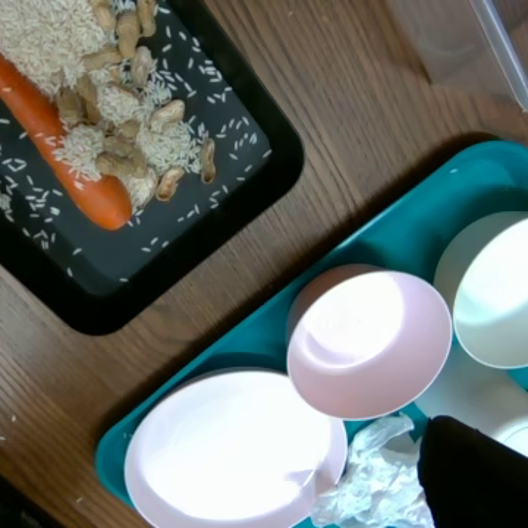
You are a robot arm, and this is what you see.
Taking the carrot as reference, the bowl at (367,316) appears on the right side in the photo.
For the bowl at (367,316) versus the carrot in the camera frame, the vertical direction is down.
